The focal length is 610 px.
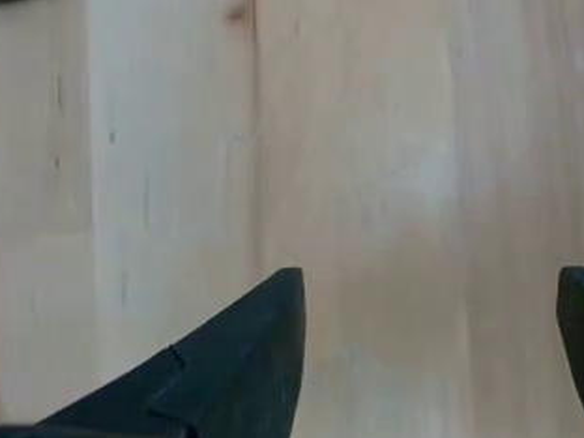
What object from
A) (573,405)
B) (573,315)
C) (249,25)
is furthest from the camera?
(249,25)

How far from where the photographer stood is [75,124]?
0.531 ft

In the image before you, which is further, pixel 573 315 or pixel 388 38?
pixel 388 38

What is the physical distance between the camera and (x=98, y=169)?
0.524 feet

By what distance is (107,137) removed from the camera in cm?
15.9

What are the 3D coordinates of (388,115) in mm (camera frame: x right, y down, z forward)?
(22, -24, 137)

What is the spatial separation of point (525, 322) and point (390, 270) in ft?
0.104

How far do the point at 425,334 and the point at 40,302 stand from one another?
97mm

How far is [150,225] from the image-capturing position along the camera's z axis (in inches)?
6.10

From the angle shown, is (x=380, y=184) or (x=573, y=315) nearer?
(x=573, y=315)

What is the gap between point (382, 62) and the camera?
0.138m

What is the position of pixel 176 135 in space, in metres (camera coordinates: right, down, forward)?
(-0.027, -0.020, 0.153)

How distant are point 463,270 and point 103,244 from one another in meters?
0.088

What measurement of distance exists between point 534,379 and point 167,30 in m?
0.119

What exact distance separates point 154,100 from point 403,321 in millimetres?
81

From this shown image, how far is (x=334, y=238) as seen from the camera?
14.1 centimetres

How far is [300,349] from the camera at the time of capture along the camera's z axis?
0.332ft

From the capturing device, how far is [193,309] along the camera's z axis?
151 millimetres

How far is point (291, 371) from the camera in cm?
9.5

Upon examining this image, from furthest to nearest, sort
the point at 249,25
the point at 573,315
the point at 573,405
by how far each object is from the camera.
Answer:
the point at 249,25 > the point at 573,405 > the point at 573,315

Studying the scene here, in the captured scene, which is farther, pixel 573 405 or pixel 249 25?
pixel 249 25

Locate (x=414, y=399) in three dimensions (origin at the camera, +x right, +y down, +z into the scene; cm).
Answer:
(2.7, 4.0, 13.4)

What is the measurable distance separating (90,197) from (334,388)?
0.250 ft
